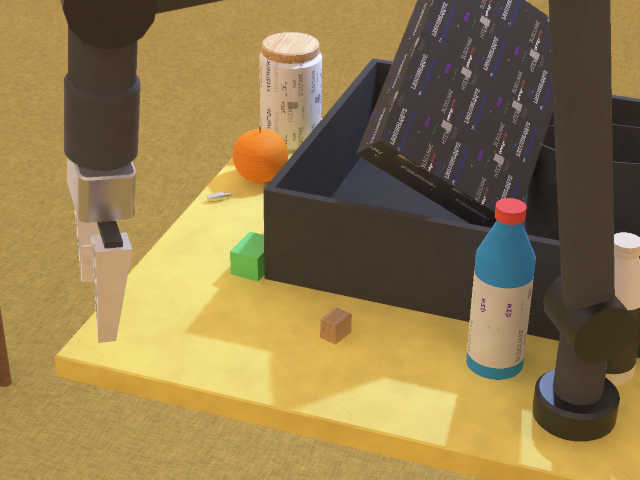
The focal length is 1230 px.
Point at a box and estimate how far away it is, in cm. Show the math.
Location: (465, 104)
Opposite edges: (390, 69), (546, 131)
Size in the image = √((546 - 390)² + (131 - 69)²) = 168 px
Real size ≈ 19.8 cm
Depth = focal length × real size / size in the image = 1230 × 19.8 / 168 = 145.0 cm
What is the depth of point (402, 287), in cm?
138.4
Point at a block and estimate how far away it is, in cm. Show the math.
Location: (248, 257)
Opposite edges: (230, 256), (263, 256)
Size in the image = 263 - 230 = 33 px
Real size ≈ 4.0 cm
Depth = focal length × real size / size in the image = 1230 × 4.0 / 33 = 149.1 cm
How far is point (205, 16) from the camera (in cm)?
446.6
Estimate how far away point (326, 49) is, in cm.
421.6
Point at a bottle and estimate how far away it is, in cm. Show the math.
Location: (501, 295)
Opposite edges: (473, 285), (531, 292)
Size in the image = √((531 - 473)² + (292 - 285)²) = 58 px
Real size ≈ 5.9 cm
Depth = focal length × real size / size in the image = 1230 × 5.9 / 58 = 125.1 cm
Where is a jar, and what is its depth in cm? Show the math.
Location: (290, 86)
Opposite edges: (290, 32), (290, 150)
Size in the image = 150 - 32 = 118 px
Real size ≈ 16.3 cm
Depth = focal length × real size / size in the image = 1230 × 16.3 / 118 = 169.9 cm
